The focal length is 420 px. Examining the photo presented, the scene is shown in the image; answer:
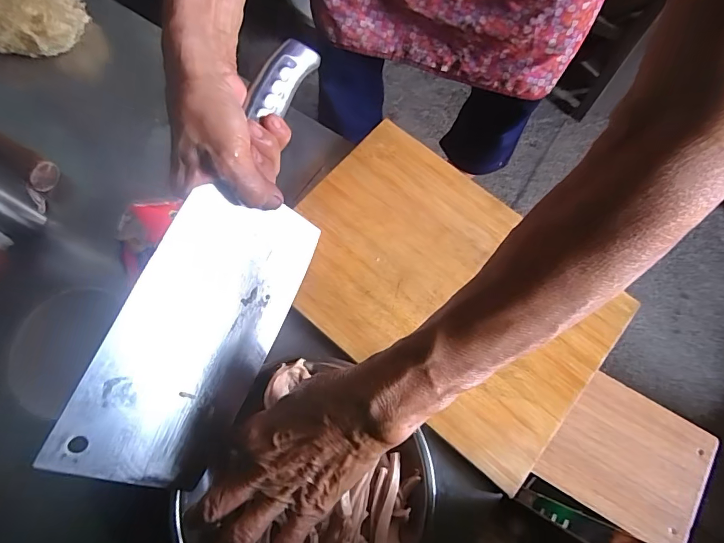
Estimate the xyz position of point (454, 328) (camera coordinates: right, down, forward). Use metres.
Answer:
(0.048, 0.030, 0.218)

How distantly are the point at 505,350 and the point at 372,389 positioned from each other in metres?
0.08

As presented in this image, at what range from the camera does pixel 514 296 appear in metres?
0.20

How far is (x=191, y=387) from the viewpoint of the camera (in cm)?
29.1

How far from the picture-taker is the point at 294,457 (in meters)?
0.26

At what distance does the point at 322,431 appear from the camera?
248 mm

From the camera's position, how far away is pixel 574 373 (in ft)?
1.28

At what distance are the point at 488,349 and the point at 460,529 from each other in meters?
0.34

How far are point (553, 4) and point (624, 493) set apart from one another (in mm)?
673

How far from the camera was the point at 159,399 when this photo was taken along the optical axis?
10.98 inches

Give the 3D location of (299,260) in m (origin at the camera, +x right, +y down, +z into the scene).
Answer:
(-0.050, -0.009, 0.338)

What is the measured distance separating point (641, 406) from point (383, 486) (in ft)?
1.80

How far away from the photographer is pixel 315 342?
1.329ft

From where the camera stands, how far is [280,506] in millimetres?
262

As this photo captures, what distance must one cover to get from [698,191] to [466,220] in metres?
0.27

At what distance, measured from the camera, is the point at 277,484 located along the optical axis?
0.26m

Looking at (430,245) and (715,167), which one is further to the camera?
(430,245)

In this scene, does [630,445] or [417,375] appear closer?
[417,375]

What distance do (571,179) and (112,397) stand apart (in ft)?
0.97

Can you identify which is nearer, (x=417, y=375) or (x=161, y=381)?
(x=417, y=375)

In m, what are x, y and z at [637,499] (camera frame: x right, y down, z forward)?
(0.405, 0.335, 0.614)

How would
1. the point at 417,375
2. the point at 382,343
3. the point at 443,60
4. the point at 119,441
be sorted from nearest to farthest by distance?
1. the point at 417,375
2. the point at 119,441
3. the point at 382,343
4. the point at 443,60

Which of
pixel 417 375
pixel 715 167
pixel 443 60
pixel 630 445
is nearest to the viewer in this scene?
pixel 715 167
